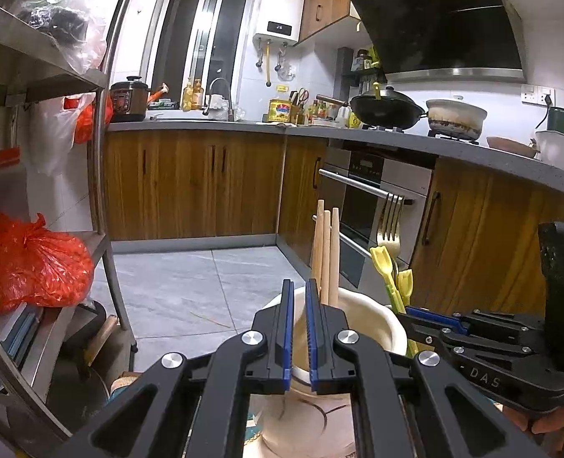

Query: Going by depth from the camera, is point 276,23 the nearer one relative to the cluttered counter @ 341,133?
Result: no
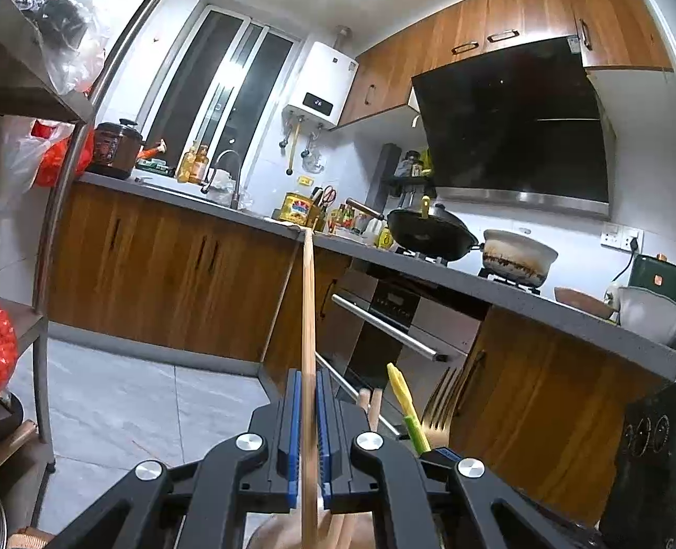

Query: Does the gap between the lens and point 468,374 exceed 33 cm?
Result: yes
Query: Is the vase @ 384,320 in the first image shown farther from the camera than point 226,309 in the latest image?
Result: no
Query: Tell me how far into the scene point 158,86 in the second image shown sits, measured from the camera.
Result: 154.2 cm
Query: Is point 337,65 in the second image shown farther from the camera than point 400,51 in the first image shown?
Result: yes
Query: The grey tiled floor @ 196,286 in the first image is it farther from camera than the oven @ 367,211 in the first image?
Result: yes
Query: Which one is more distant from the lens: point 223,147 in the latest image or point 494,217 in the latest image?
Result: point 223,147 in the latest image
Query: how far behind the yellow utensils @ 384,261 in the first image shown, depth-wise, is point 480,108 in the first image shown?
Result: 40.3 cm
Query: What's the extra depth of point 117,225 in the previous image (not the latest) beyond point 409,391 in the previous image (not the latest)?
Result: 124.7 cm
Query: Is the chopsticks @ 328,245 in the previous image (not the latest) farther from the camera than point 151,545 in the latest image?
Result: yes
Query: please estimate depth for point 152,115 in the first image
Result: 159.1 cm
